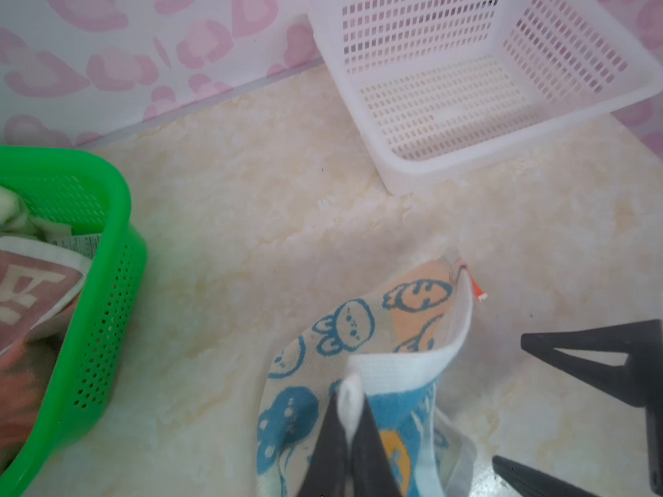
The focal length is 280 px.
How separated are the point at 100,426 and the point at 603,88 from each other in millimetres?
657

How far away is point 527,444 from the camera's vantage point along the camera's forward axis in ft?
0.845

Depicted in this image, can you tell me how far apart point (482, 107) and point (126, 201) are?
0.454 metres

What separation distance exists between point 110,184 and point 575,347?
0.383 meters

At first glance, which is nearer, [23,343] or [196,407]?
[23,343]

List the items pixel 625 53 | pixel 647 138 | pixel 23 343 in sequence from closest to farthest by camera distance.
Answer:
1. pixel 23 343
2. pixel 625 53
3. pixel 647 138

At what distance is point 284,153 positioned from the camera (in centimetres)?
38.2

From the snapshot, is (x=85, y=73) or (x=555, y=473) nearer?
(x=555, y=473)

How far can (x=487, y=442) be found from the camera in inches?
10.21

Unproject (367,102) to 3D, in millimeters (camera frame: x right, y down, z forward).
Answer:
(53, -200, 404)

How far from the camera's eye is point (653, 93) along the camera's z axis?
0.908ft

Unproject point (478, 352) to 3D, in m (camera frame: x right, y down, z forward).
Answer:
(0.157, 0.103, 0.288)

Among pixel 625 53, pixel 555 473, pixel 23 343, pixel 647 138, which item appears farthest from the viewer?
pixel 647 138

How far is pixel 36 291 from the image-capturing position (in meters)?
0.258

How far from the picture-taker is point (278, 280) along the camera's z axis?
0.321m

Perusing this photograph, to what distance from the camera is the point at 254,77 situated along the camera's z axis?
1.483ft

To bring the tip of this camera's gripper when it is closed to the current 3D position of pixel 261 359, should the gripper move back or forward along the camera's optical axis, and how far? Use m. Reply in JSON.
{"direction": "forward", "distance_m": 0.197}

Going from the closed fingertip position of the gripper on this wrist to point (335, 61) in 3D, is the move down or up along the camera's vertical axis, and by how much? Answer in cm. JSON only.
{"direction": "up", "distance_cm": 23.4}

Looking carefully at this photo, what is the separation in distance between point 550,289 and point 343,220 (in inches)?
10.01

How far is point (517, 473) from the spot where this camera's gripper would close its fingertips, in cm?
13.1

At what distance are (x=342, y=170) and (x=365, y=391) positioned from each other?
310 mm

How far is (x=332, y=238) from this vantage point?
0.338 metres

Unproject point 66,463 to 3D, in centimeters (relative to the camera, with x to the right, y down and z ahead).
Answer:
(-23.6, 18.0, 26.4)

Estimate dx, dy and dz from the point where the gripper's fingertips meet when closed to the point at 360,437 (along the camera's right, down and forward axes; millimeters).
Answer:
(3, -5, -22)

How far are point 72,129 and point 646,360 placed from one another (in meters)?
0.630

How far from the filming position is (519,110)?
15.58 inches

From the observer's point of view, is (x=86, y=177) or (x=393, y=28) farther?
(x=393, y=28)
